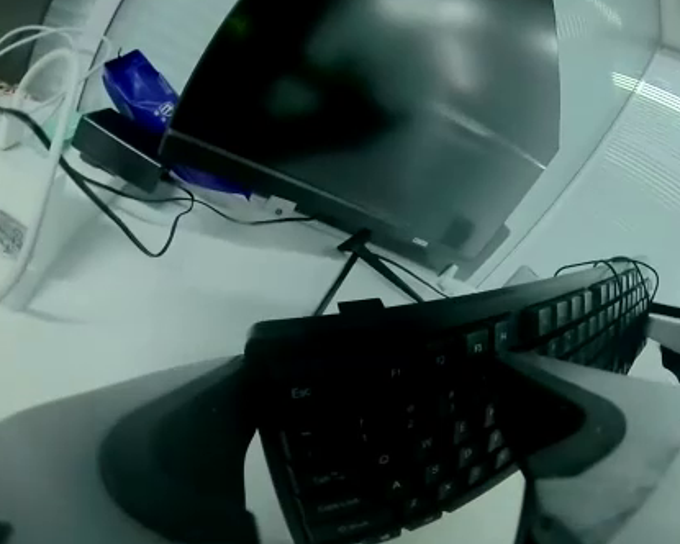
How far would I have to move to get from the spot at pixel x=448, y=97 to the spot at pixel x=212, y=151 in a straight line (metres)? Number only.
0.201
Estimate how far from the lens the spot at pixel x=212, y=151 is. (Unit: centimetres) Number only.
13.5
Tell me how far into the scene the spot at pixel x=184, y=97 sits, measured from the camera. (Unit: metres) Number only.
0.106
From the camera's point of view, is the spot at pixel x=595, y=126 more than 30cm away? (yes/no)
yes
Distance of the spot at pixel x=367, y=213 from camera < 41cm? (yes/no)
yes
